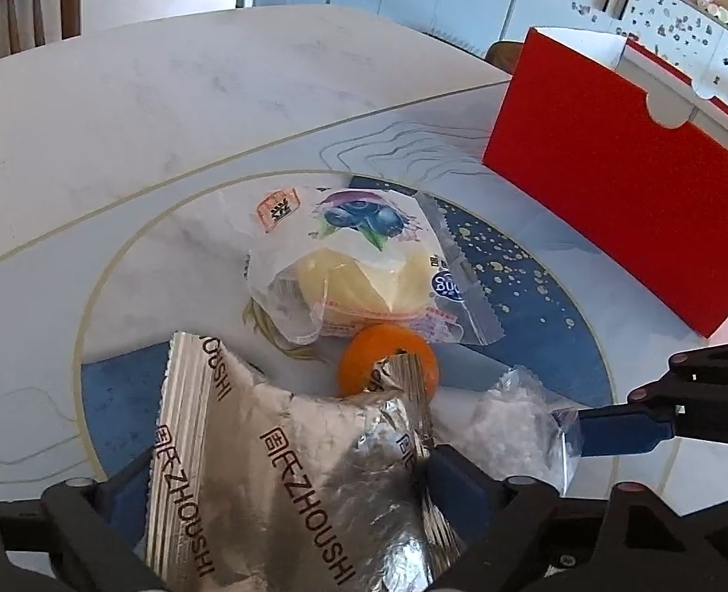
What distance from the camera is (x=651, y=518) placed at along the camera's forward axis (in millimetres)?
78

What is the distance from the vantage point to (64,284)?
0.198m

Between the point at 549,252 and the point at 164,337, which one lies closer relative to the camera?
the point at 164,337

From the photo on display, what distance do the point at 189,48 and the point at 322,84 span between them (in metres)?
0.137

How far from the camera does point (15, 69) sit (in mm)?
340

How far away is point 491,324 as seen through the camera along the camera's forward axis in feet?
0.670

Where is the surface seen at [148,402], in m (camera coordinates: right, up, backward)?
(-0.079, -0.039, -0.171)

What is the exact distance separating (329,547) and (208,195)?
0.205 metres

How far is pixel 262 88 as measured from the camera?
0.371 meters

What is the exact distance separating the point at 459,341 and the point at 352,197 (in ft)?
0.241

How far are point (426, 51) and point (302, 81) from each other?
8.41 inches

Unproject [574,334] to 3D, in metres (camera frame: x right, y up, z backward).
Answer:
(0.113, -0.019, -0.253)

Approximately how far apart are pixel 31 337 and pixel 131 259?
6.2cm

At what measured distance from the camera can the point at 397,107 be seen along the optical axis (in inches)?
15.55

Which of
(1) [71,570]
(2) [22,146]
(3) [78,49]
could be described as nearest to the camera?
(1) [71,570]

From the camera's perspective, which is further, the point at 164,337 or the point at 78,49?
the point at 78,49

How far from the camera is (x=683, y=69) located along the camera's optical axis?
1476 millimetres

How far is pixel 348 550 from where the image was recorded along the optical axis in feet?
0.373

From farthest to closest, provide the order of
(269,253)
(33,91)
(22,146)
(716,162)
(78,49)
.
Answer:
(78,49) > (33,91) > (22,146) > (716,162) > (269,253)

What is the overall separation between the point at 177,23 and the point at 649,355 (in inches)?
20.75

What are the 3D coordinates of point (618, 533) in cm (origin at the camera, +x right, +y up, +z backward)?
(4.6, -4.0, -7.3)

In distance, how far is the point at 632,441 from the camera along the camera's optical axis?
0.539 ft
